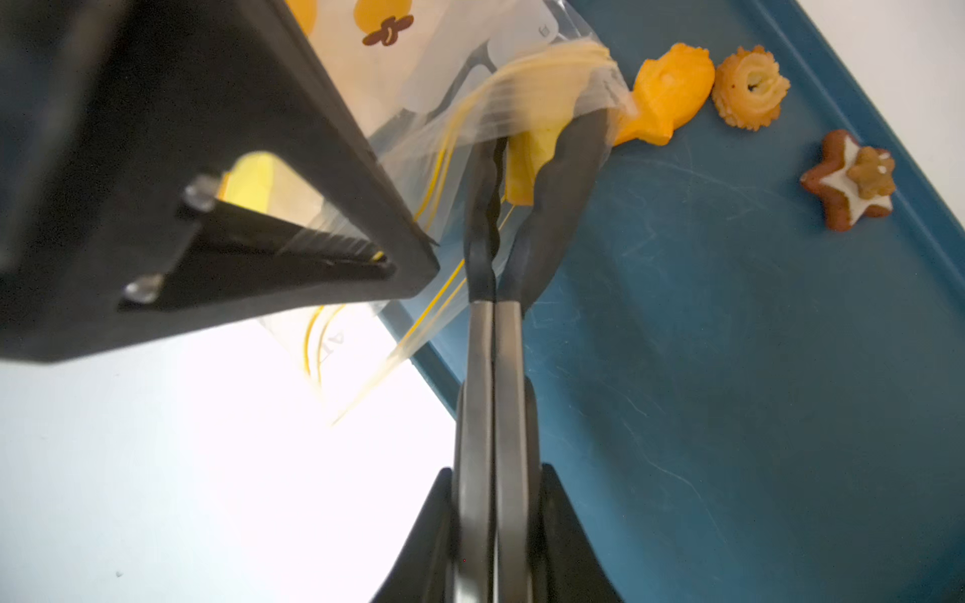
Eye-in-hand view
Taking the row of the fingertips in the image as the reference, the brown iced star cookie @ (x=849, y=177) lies above it.
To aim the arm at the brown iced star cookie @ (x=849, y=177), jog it 7 in right and 2 in up.
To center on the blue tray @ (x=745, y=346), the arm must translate right.
